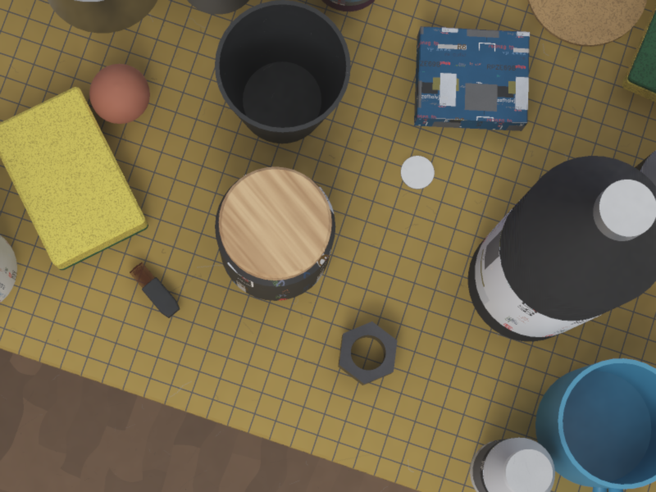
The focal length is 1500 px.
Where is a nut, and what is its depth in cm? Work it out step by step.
Location: (376, 335)
Endpoints: (363, 385), (371, 321)
Apparent span = sqrt((371 - 363)^2 + (385 - 321)^2) = 64 px
Physical span: about 4.5 cm
Distance = focal length * physical span / apparent span = 1500 * 4.5 / 64 = 105.5 cm
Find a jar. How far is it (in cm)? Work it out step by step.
Location: (275, 233)
Endpoints: (219, 248), (333, 218)
Apparent span = sqrt((333 - 219)^2 + (248 - 218)^2) = 118 px
Physical span: about 7.8 cm
Distance = focal length * physical span / apparent span = 1500 * 7.8 / 118 = 99.2 cm
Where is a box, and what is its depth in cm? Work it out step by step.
Location: (471, 79)
Endpoints: (416, 76), (528, 81)
Apparent span = sqrt((528 - 416)^2 + (81 - 76)^2) = 112 px
Physical span: about 8.1 cm
Distance = focal length * physical span / apparent span = 1500 * 8.1 / 112 = 108.5 cm
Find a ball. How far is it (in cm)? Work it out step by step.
Location: (119, 93)
Endpoints: (89, 93), (149, 93)
Apparent span = 149 - 89 = 60 px
Physical span: about 4.2 cm
Distance = focal length * physical span / apparent span = 1500 * 4.2 / 60 = 105.0 cm
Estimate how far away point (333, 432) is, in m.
1.067
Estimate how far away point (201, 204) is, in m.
1.087
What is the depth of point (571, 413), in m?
1.070
